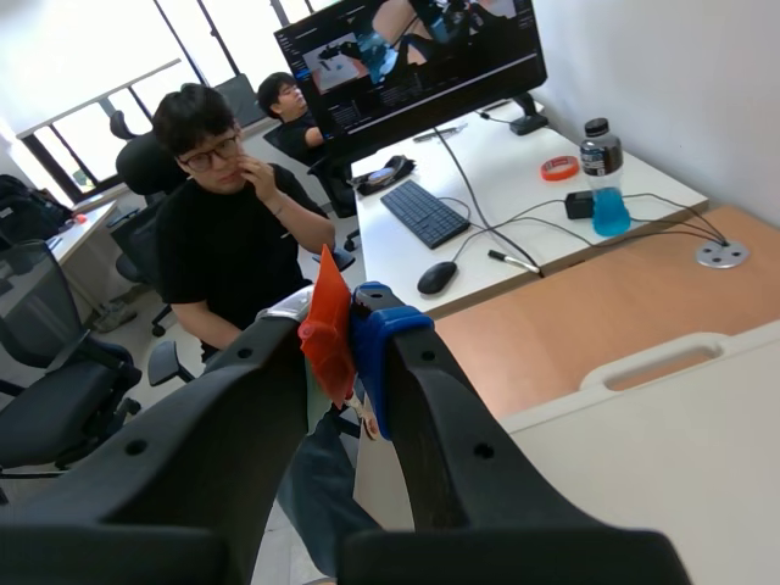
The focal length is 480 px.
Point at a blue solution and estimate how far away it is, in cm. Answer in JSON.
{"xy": [611, 213], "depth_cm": 90.3}
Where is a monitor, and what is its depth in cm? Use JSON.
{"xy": [385, 70], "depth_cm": 119.1}
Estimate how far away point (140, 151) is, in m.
1.344
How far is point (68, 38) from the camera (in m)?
2.782
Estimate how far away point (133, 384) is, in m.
2.031
